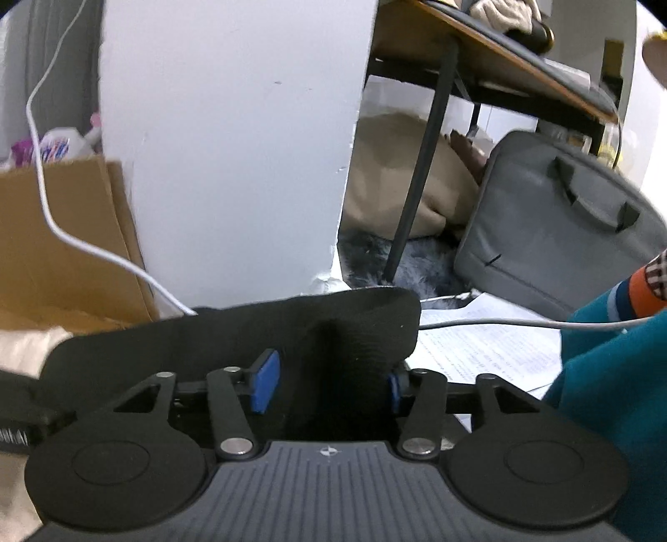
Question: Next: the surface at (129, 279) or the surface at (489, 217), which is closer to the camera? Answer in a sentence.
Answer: The surface at (129, 279) is closer.

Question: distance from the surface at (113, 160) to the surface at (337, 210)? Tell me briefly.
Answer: Somewhere around 8.3 inches.

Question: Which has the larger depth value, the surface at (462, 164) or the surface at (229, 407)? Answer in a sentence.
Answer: The surface at (462, 164) is deeper.

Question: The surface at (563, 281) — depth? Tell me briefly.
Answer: About 15.9 inches from the camera.

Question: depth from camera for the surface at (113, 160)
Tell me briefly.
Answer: About 8.1 inches from the camera.

